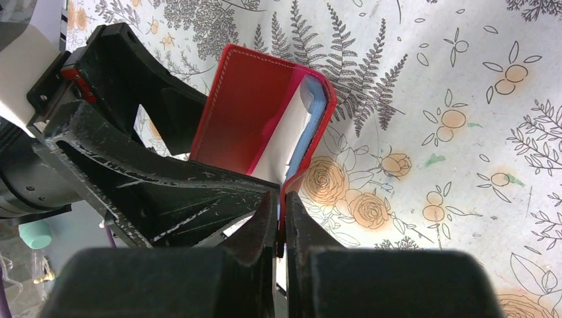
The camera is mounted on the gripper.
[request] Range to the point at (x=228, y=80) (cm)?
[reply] 17.6 centimeters
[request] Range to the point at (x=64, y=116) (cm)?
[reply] 10.7 centimeters
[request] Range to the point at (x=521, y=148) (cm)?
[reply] 15.6 centimeters
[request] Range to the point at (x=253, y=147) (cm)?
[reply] 20.4 centimeters
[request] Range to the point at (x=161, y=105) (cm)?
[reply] 19.8 centimeters
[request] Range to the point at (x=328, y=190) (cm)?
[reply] 22.5 centimeters
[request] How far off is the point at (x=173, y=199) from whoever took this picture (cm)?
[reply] 15.7 centimeters
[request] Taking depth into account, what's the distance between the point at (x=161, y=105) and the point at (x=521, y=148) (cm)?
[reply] 22.2 centimeters
